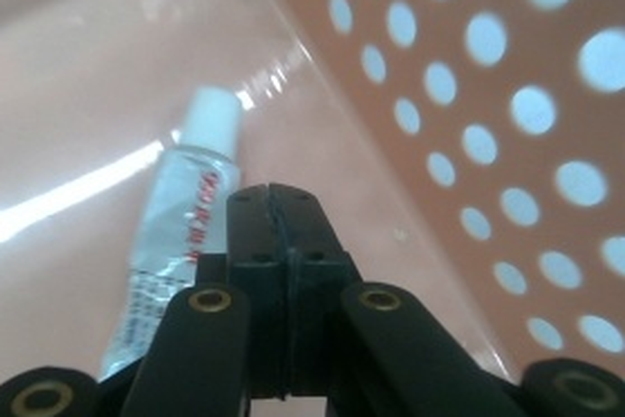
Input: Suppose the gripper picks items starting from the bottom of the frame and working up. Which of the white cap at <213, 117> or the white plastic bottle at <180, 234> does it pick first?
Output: the white plastic bottle
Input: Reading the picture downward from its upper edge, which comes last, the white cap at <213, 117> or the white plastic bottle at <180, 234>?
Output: the white plastic bottle
